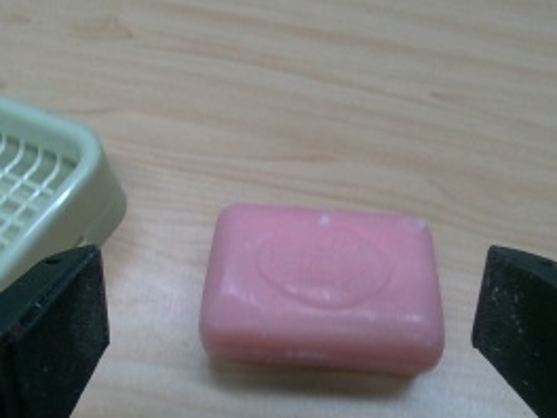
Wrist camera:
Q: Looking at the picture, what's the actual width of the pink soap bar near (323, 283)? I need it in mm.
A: Roughly 52 millimetres
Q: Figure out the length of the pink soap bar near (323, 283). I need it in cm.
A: Roughly 7.4 centimetres
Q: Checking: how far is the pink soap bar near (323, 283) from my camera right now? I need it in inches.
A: Roughly 5.7 inches
